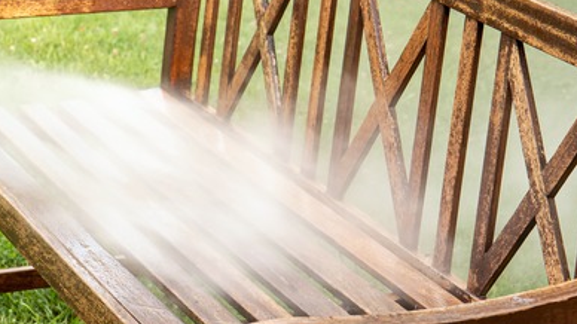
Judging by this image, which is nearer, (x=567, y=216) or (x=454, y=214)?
(x=454, y=214)

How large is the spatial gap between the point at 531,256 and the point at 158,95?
4.96 ft

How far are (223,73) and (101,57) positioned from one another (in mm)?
2418

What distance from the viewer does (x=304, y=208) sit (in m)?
3.61

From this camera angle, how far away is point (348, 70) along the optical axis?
12.0 feet

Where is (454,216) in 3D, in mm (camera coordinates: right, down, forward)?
(383, 126, 3291)

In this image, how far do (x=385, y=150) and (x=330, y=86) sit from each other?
3.17 metres

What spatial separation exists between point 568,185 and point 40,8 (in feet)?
7.89

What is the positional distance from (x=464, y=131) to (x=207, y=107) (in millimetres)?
1284

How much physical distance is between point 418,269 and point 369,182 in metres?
2.34

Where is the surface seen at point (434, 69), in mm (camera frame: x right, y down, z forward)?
(339, -215, 3297)

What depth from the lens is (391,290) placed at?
3265mm

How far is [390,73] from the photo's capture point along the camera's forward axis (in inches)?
139

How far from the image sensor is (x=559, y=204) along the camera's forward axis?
5.39 m

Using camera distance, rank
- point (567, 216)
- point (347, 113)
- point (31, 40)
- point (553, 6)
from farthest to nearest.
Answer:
point (31, 40)
point (567, 216)
point (347, 113)
point (553, 6)

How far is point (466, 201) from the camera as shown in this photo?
220 inches

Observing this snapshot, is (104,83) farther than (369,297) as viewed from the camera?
Yes

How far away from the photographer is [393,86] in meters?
3.44

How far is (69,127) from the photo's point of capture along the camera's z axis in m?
4.18

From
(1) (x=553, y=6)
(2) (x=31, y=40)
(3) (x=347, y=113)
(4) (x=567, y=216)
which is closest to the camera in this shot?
(1) (x=553, y=6)

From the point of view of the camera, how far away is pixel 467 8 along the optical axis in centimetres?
316

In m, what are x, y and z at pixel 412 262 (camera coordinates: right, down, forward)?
(0.29, 0.24, 3.34)
